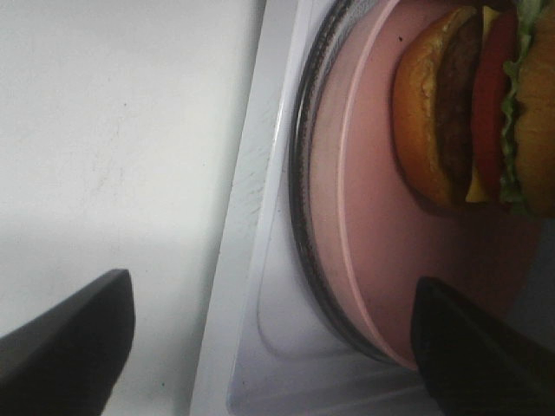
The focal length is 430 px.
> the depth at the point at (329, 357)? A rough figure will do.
22 centimeters.
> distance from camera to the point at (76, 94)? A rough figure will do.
18 centimeters.
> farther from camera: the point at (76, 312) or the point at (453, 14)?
The point at (453, 14).
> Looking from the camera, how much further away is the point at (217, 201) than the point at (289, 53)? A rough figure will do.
3 centimeters.
